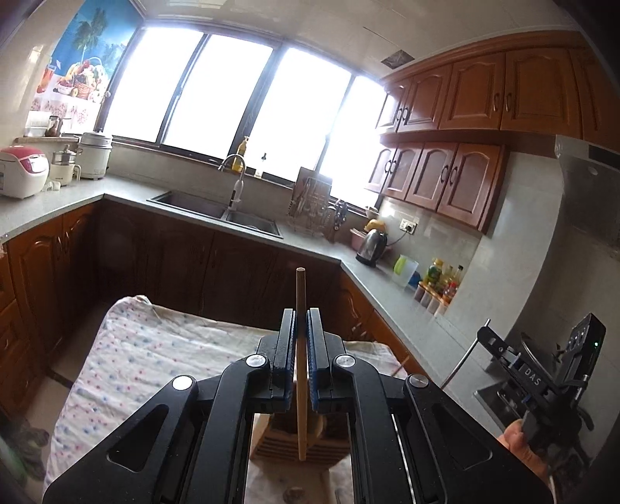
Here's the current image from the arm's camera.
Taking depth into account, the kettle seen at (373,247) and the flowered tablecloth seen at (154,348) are 4.3 feet apart.
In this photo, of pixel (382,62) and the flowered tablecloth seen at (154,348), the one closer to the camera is the flowered tablecloth seen at (154,348).
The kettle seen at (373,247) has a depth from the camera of 4.7 feet.
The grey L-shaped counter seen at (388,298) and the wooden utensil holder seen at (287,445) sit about 2.9 feet from each other.
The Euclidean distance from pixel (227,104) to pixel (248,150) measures 1.5 feet.
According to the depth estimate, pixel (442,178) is 3.4 feet from the camera.
